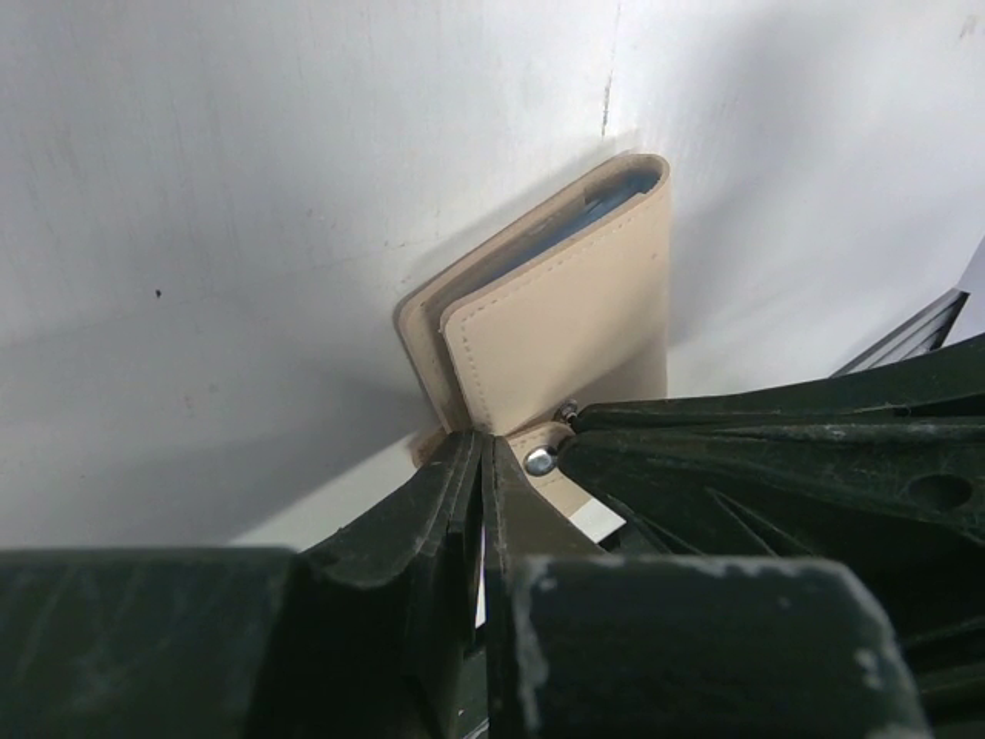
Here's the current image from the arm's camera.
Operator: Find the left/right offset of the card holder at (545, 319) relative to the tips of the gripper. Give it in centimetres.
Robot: 1.5 right
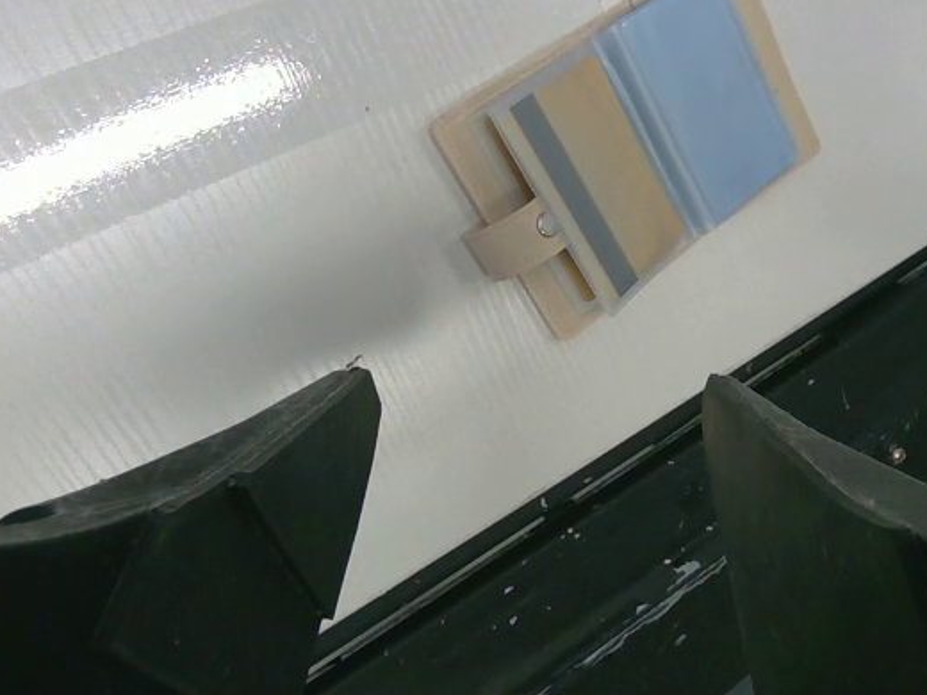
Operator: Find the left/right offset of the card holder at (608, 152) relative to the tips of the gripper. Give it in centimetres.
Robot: 2.3 right
